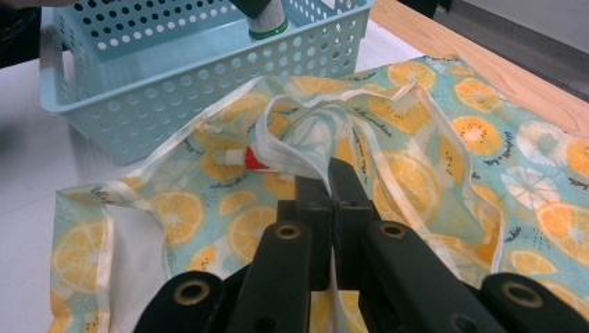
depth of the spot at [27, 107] In camera coordinates, the spot at [27, 107] has a depth of 35 cm.
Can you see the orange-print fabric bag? Yes.
